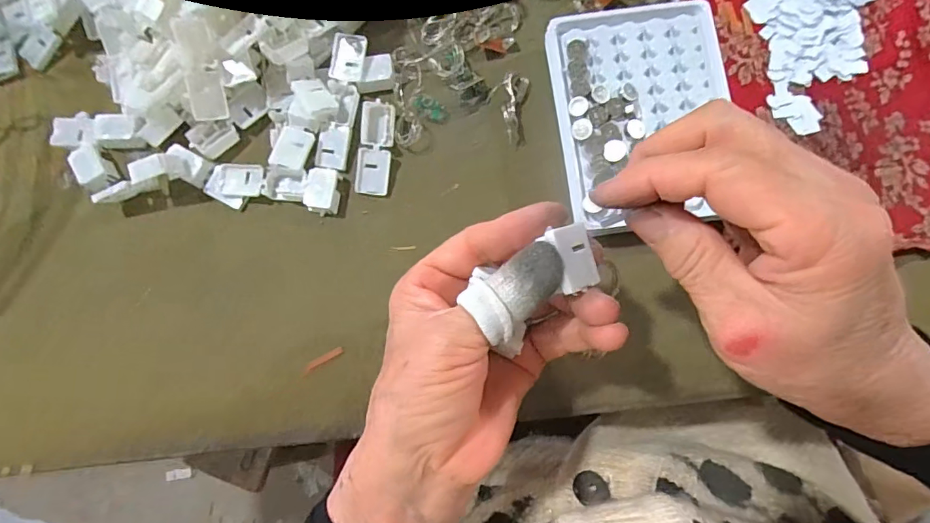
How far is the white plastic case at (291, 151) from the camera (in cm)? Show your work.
Opposite edges: (300, 127), (282, 168)
Physical size ~ 2.7 cm
Size in the image = sqrt((300 - 282)**2 + (168 - 127)**2) = 45 px
Focal length ~ 480 px
Depth = focal length * physical size / size in the image = 480 * 2.7 / 45 = 28.8 cm
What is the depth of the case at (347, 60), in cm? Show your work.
Opposite edges: (352, 34), (344, 82)
Physical size ~ 3.0 cm
Size in the image = sqrt((352 - 344)**2 + (82 - 34)**2) = 49 px
Depth = focal length * physical size / size in the image = 480 * 3.0 / 49 = 29.4 cm
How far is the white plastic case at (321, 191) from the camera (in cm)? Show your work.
Opposite edges: (321, 168), (321, 215)
Physical size ~ 2.9 cm
Size in the image = 215 - 168 = 47 px
Depth = focal length * physical size / size in the image = 480 * 2.9 / 47 = 29.6 cm
